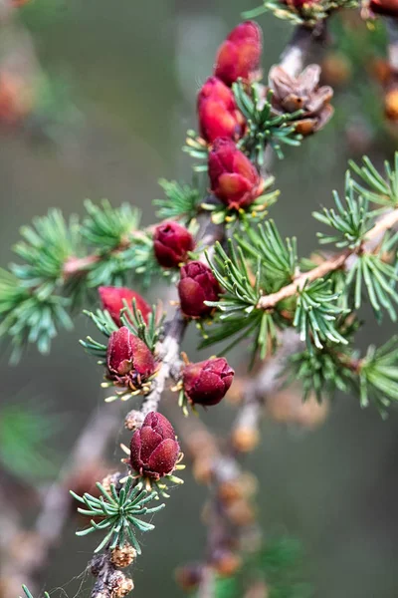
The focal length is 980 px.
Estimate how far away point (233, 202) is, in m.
0.20
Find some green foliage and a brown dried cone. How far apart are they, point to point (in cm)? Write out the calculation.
Green foliage: pixel (118, 513), depth ≈ 16.8 cm
Brown dried cone: pixel (302, 97), depth ≈ 20.1 cm
Gap across the image ≈ 8.6 cm
Depth gap = 20.1 - 16.8 = 3.3 cm
Total distance = √(gap across the image² + depth gap²) = √(8.6² + 3.3²) = 9.2 cm
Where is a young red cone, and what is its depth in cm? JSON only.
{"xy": [233, 175], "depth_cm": 19.5}
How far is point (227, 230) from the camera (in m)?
0.20
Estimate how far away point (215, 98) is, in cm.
20.4
